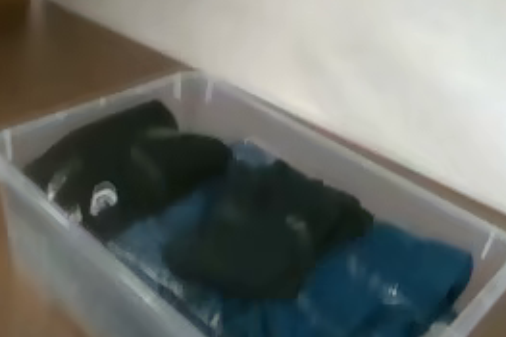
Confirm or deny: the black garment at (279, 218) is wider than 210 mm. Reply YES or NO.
NO
